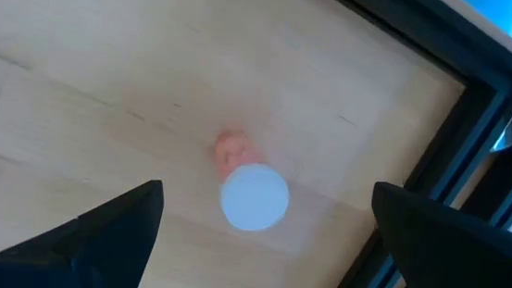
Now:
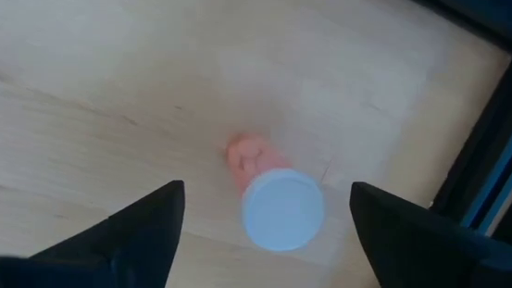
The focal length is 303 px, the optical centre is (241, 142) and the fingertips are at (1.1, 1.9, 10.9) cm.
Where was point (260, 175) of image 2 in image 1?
[239, 168]
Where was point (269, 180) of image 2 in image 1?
[245, 172]
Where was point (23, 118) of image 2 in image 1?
[38, 101]
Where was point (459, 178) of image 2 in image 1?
[416, 183]
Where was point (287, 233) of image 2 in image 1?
[255, 216]
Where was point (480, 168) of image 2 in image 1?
[431, 177]
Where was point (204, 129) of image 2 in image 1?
[195, 125]
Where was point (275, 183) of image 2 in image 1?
[249, 175]
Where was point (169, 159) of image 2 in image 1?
[163, 150]
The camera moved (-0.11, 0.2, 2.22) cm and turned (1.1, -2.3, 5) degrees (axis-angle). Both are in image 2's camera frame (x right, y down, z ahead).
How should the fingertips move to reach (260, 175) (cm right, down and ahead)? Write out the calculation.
Same point in image 1: (239, 168)
Lens distortion: small
With the camera's turn undone = (239, 168) rotated by (-1.1, 2.3, -5) degrees = (254, 173)
Disparity in x = 254 - 260 = -6 px, too small to triangulate
Estimated depth ≈ 9.4 cm
Right of the camera = (x - centre x) · depth / focal length = (260 - 241) · 9.4 / 303 = 0.6 cm
Down from the camera = (y - centre y) · depth / focal length = (175 - 142) · 9.4 / 303 = 1.0 cm
Offset = (right, down, depth) - fingertips = (0.6, 1.0, 9.4) - (1.1, 1.9, 10.9) = (-0.5, -0.9, -1.5) cm
Is that point where the fingertips would close? maybe
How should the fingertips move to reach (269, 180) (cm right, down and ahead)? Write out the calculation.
Same point in image 1: (245, 172)
Lens distortion: small
With the camera's turn undone = (245, 172) rotated by (-1.1, 2.3, -5) degrees = (260, 177)
Disparity in x = 260 - 269 = -9 px, too small to triangulate
Estimated depth ≈ 9.1 cm
Right of the camera = (x - centre x) · depth / focal length = (269 - 241) · 9.1 / 303 = 0.8 cm
Down from the camera = (y - centre y) · depth / focal length = (180 - 142) · 9.1 / 303 = 1.1 cm
Offset = (right, down, depth) - fingertips = (0.8, 1.1, 9.1) - (1.1, 1.9, 10.9) = (-0.3, -0.8, -1.8) cm
Is that point where the fingertips would close? maybe
